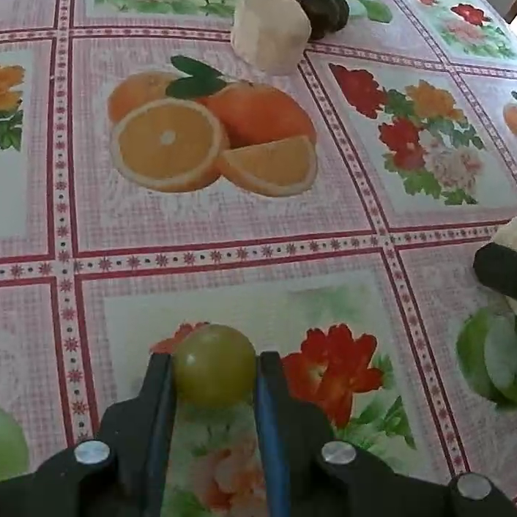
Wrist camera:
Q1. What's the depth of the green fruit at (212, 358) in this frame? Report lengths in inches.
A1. 4.3 inches

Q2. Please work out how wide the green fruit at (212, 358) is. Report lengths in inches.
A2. 0.8 inches

